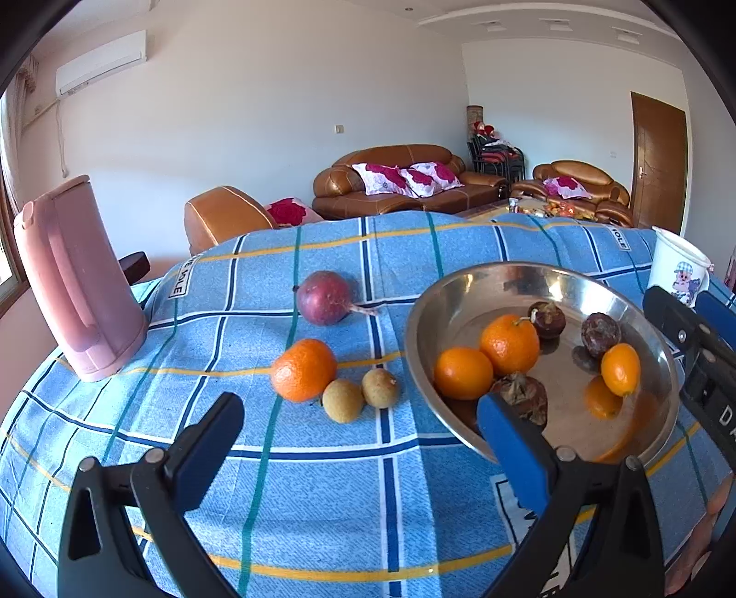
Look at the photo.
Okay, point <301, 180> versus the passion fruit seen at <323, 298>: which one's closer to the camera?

The passion fruit seen at <323, 298>

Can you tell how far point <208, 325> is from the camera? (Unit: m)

0.271 m

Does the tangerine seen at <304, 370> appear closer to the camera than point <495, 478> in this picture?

Nope

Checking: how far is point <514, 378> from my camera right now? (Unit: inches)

5.9 in

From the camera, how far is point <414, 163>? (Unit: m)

2.661 m

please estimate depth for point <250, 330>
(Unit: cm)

26.1 cm

